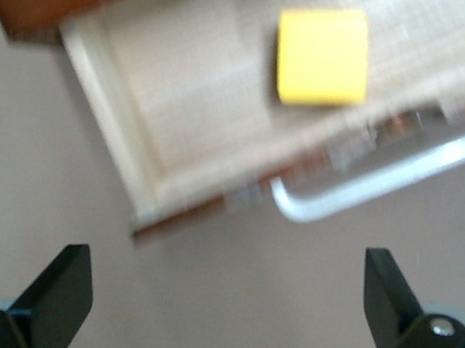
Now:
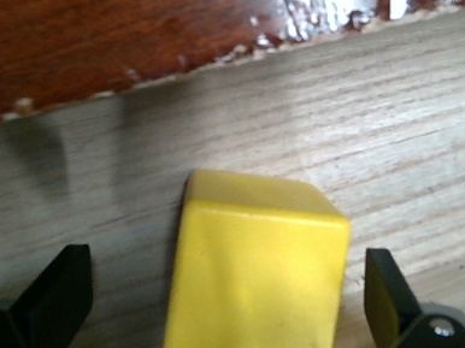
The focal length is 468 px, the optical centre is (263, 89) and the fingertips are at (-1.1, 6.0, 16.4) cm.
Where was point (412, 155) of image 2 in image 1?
out of view
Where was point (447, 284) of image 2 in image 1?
[447, 67]
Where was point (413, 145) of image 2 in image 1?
out of view
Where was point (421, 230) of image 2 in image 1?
[427, 48]
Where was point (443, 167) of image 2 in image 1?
[434, 6]
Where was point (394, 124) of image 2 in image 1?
out of view
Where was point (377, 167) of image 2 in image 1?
[391, 7]
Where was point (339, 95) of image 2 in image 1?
out of view
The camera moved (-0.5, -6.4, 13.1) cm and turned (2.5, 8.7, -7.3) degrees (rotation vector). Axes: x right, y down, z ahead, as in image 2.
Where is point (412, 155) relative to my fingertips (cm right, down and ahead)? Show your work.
In image 1: out of view, so can't triangulate
Depth ≈ 19.1 cm
Right of the camera = (x - centre x) * depth / focal length = (412 - 263) * 19.1 / 468 = 6.1 cm
Down from the camera = (y - centre y) * depth / focal length = (155 - 89) * 19.1 / 468 = 2.7 cm
From the fingertips = (right, down, depth) - fingertips = (6.1, 2.7, 19.1) - (-1.1, 6.0, 16.4) = (7.2, -3.3, 2.7) cm
Would closing now pinch that exact spot? no
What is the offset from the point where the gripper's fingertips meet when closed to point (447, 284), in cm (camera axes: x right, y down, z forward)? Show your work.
In image 1: (447, 67)
Lens distortion: small
Without the rotation = (447, 67) rotated by (-2.5, -8.7, 7.3) degrees = (369, 106)
Disparity in y = 106 - 284 = -178 px
Pixels from centre = 106 - 89 = 17 px
Depth = (focal length * move down - pixels from centre * move ahead) / disparity = (468 * (-6.4) - 17 * 13.1) / (-178) = (-2995.2 - 222.7) / (-178) = -3217.9 / (-178) = 18.1 cm
Right of the camera = (x - centre x) * depth / focal length = (447 - 263) * 18.1 / 468 = 7.1 cm
Down from the camera = (y - centre y) * depth / focal length = (284 - 89) * 18.1 / 468 = 7.5 cm
From the fingertips = (right, down, depth) - fingertips = (7.1, 7.5, 18.1) - (-1.1, 6.0, 16.4) = (8.2, 1.5, 1.7) cm
Would closing now pinch that exact spot? no
